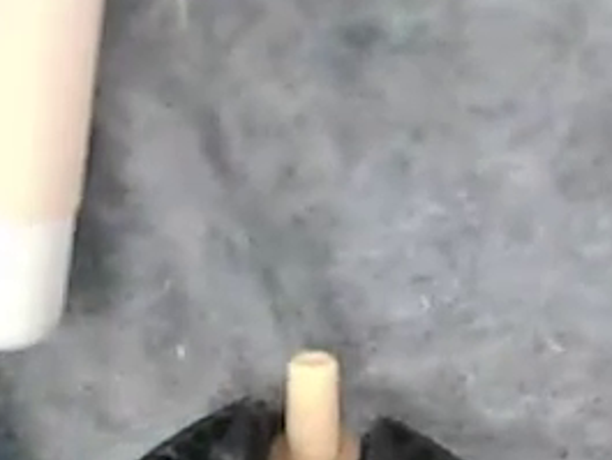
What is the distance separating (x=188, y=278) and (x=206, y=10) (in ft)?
0.093

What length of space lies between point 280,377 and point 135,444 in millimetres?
19

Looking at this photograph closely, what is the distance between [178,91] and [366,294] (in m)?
0.029

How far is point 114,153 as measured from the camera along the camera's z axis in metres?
0.109

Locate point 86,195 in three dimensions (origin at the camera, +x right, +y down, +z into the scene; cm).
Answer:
(-2.3, -0.4, 11.0)

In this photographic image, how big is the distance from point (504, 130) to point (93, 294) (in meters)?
0.047

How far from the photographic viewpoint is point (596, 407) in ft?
0.382

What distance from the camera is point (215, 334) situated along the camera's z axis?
0.377 feet

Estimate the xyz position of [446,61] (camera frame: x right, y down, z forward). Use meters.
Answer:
(0.014, -0.017, 0.104)

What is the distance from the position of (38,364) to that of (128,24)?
0.127ft

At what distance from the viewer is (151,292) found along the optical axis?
11.3cm

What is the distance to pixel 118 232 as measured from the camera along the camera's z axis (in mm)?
111

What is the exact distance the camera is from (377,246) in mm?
111

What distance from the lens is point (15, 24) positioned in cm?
9.6

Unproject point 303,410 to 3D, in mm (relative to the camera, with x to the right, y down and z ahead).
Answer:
(0, 20, 114)

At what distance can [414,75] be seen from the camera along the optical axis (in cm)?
10.5

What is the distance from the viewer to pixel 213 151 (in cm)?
10.8
